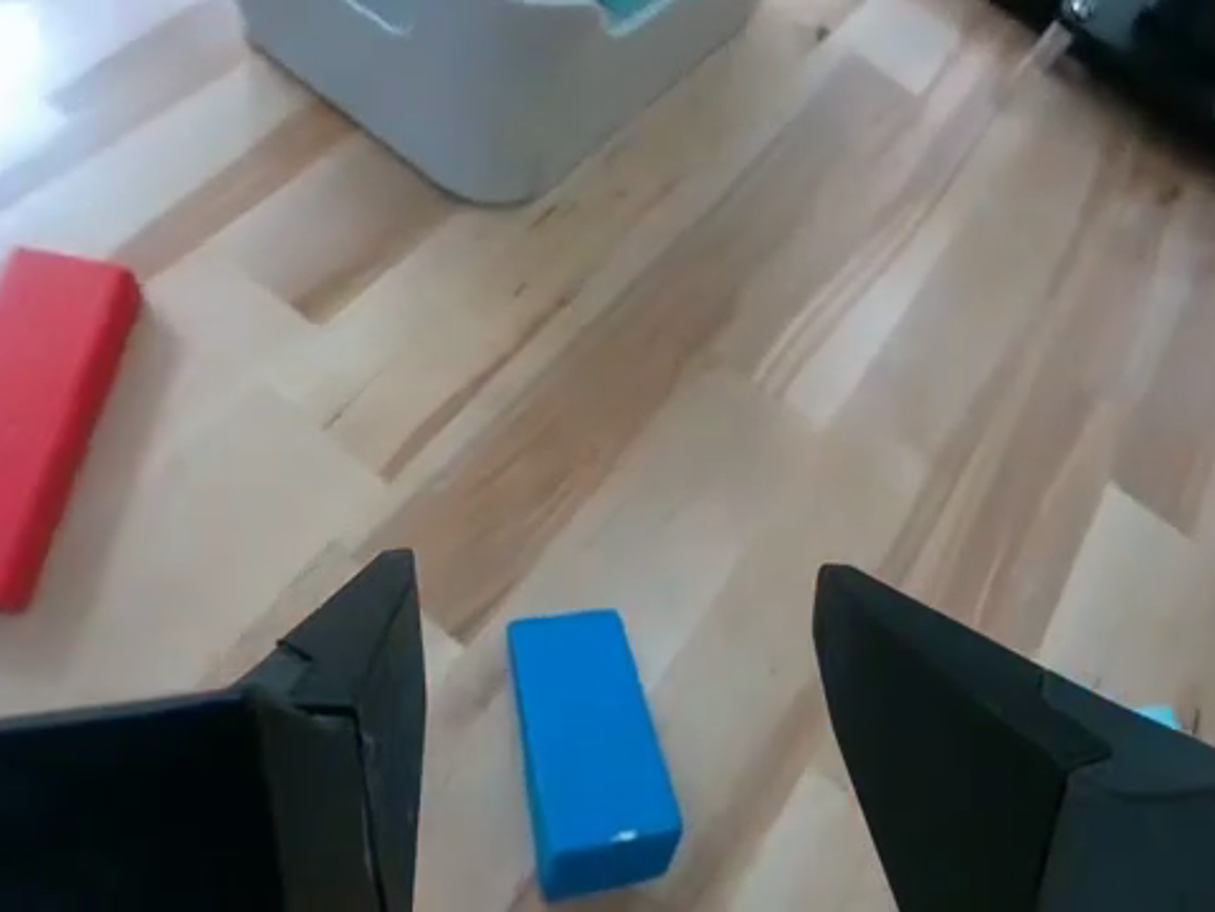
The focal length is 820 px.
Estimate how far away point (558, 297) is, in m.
0.258
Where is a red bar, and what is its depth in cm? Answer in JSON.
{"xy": [1, 424], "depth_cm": 19.1}
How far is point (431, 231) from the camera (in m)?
0.257
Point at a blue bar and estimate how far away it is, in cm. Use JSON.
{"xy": [591, 751], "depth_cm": 18.6}
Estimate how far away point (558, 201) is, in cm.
27.4
